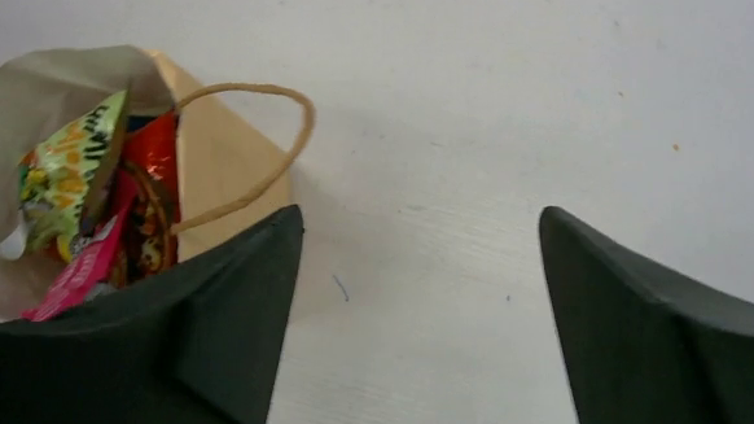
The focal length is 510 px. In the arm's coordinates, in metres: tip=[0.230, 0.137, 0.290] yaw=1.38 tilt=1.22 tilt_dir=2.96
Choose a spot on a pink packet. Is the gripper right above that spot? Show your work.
Pink packet: at (91, 267)
Going straight down, the gripper lands at: (440, 297)
Error right in the image ≈ -0.145 m
Error up in the image ≈ -0.005 m (measured parallel to the ground, though from here the point appears above the landing spot)
Image right, in the arm's axes = (cos(yaw), sin(yaw)) = (cos(1.38), sin(1.38)) = (0.190, 0.982)
Image up, in the arm's axes = (-sin(yaw), cos(yaw)) = (-0.982, 0.190)
Move = error right × image right + error up × image up = -0.145 × (0.190, 0.982) + (-0.005) × (-0.982, 0.190) = (-0.023, -0.143) m
New position = tip + move = (0.230, 0.137) + (-0.023, -0.143) = (0.207, -0.006) m
Distance to move = √((-0.023)² + (-0.143)²) = 0.145 m
Lined up (within 0.02 m)? 0.145 ≥ 0.02, so no
